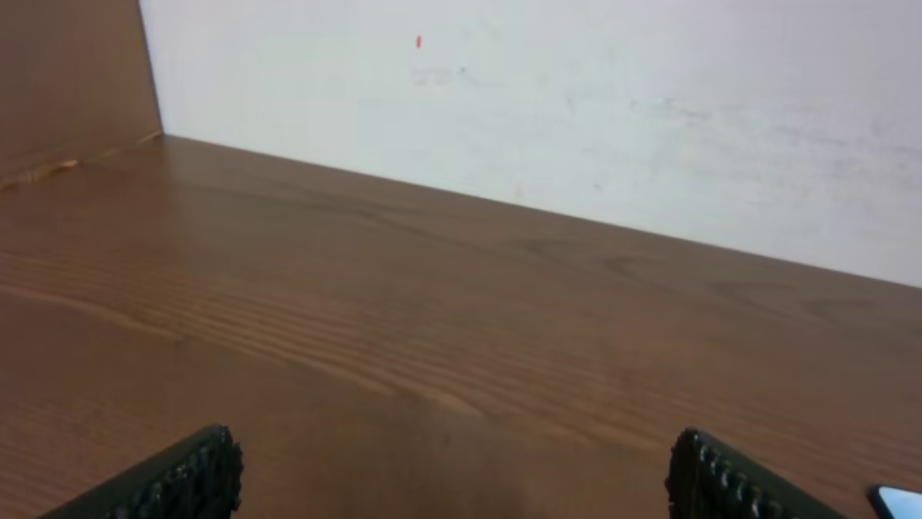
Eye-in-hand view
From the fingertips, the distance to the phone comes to three hundred forty-five millimetres.
